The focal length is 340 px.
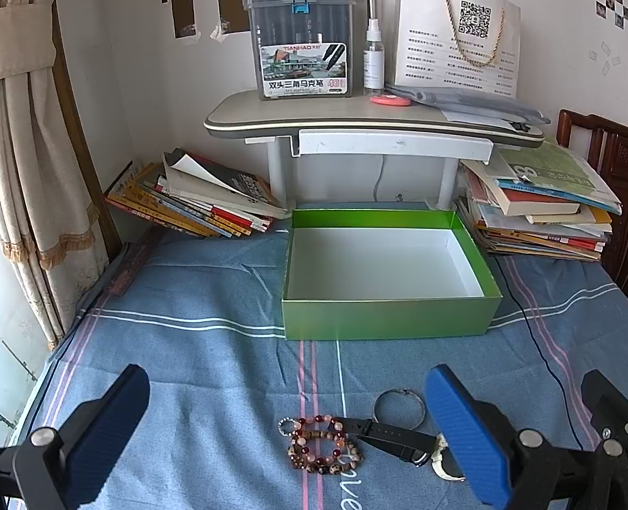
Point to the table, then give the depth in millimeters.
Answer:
(186,361), 392 millimeters

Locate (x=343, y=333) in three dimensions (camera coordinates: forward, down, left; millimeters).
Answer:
(412, 96, -38)

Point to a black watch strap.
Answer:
[390, 435]

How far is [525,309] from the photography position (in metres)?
0.445

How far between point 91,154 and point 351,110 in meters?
0.430

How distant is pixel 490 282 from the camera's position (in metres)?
0.406

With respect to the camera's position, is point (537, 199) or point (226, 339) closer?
point (226, 339)

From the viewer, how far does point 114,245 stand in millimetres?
535

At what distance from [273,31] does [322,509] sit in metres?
0.575

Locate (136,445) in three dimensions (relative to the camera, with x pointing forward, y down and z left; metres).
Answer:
(0.294, 0.210, 0.193)

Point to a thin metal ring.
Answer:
(398, 406)

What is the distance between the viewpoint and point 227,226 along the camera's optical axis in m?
0.580

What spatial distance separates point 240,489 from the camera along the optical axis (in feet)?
0.870

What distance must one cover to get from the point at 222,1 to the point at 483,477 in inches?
27.04

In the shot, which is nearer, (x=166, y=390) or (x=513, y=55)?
(x=166, y=390)

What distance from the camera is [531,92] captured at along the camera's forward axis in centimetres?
57.7

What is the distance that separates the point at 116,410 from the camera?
78 mm

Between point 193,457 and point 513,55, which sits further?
point 513,55

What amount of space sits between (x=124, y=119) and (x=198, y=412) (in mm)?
577

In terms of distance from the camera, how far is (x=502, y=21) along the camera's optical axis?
0.391 m
